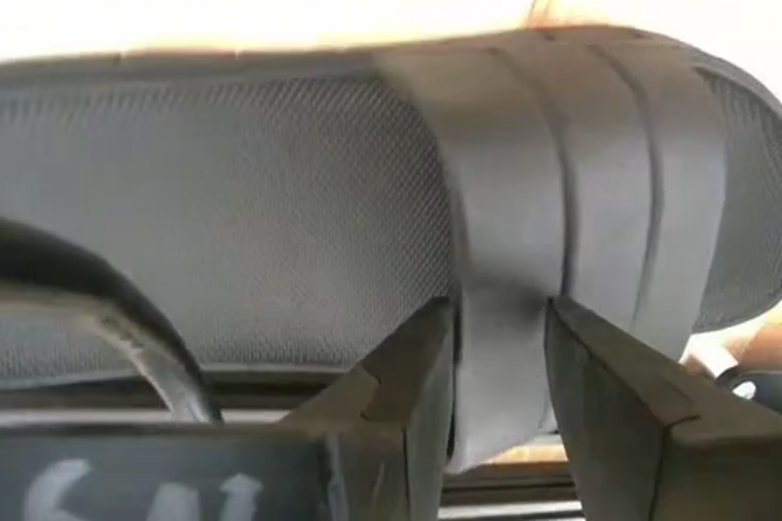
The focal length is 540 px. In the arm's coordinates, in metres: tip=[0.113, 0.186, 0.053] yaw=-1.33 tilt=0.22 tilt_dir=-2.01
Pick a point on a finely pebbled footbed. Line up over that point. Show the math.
Finely pebbled footbed: at (238, 172)
Going straight down, the gripper lands at: (495, 302)
Offset right in the image ≈ -0.057 m
Offset up in the image ≈ 0.017 m
Image right, in the arm's axes = (cos(yaw), sin(yaw)) = (cos(-1.33), sin(-1.33)) = (0.238, -0.971)
Image up, in the arm's axes = (-sin(yaw), cos(yaw)) = (0.971, 0.238)
Move = offset right × image right + offset up × image up = -0.057 × (0.238, -0.971) + 0.017 × (0.971, 0.238) = (0.003, 0.059) m
Goal = tip + move = (0.113, 0.186) + (0.003, 0.059) = (0.116, 0.245) m
Length of the move = √(0.003² + 0.059²) = 0.059 m
Already lined up (within 0.02 m)? 0.059 ≥ 0.02, so no
